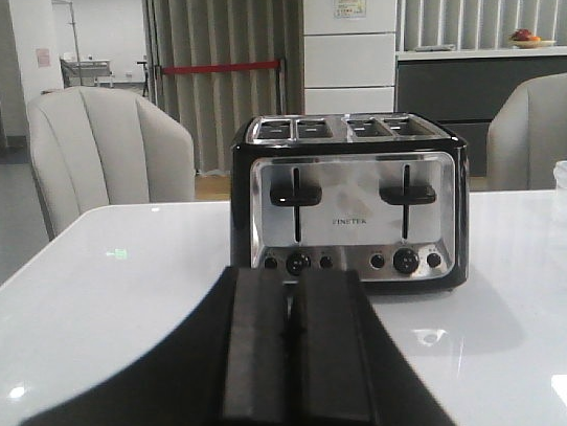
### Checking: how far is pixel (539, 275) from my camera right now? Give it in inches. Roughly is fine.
24in

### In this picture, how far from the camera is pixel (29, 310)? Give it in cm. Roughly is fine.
58cm

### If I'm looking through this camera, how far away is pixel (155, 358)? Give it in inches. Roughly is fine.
3in

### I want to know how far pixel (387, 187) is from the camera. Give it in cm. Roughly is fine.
53cm

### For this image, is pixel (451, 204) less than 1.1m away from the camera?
yes

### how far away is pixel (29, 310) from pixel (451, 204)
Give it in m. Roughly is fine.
0.47m

